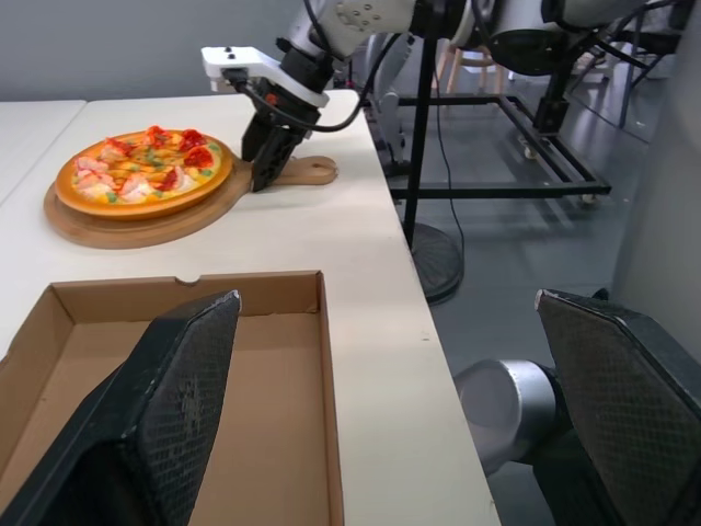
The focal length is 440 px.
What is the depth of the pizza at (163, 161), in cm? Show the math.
Actual span ≈ 14.4 cm
Opposite edges: (72, 186), (222, 146)
Span in pixels = sqrt((222 - 72)^2 + (186 - 146)^2) = 155 px
Distance = focal length * actual span / span in pixels = 440 * 14.4 / 155 = 40.9 cm
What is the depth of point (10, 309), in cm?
32.7
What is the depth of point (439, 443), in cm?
25.4
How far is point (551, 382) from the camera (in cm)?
40.5
